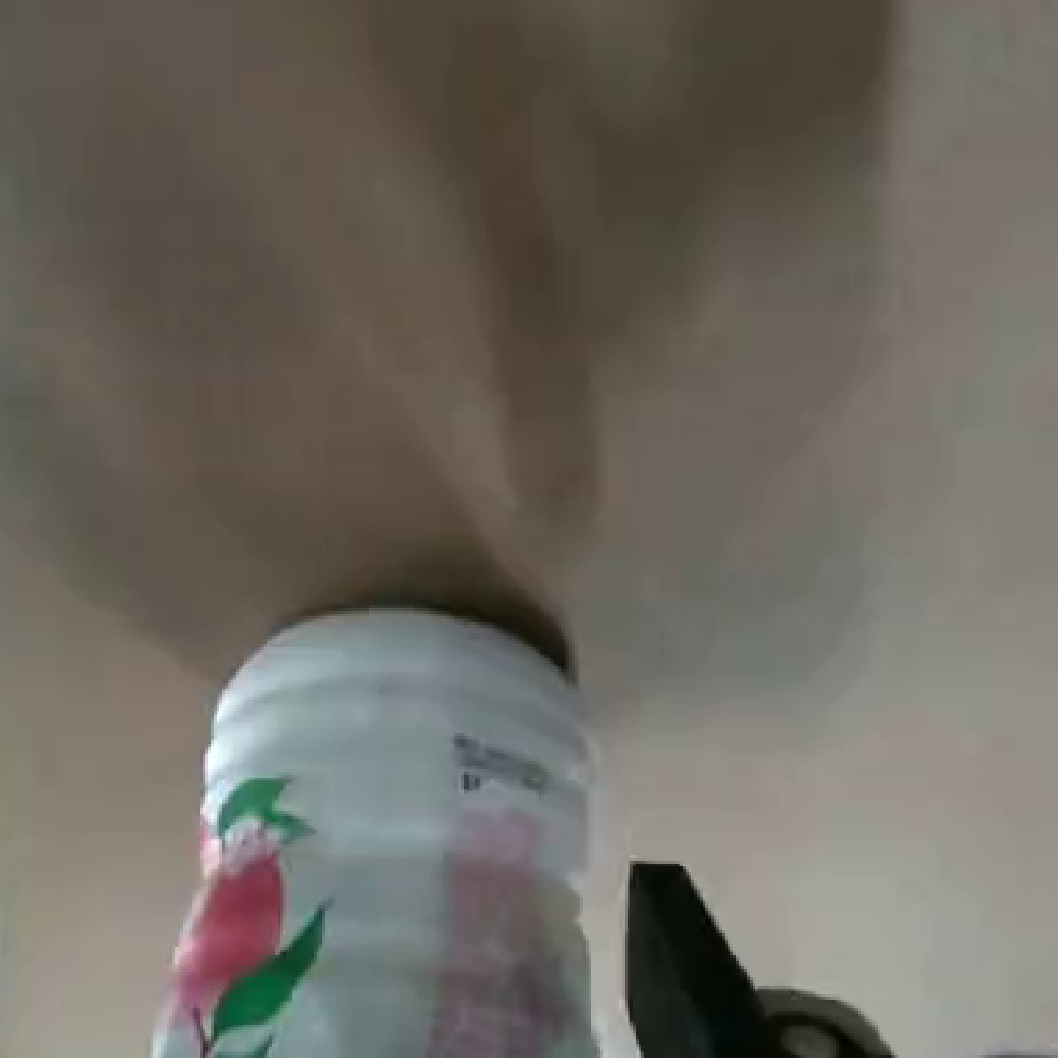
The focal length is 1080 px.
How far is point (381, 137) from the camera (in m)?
0.109
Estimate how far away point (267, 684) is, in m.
0.168
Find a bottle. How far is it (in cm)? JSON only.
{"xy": [379, 1012], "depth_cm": 13.3}
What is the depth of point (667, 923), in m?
0.119
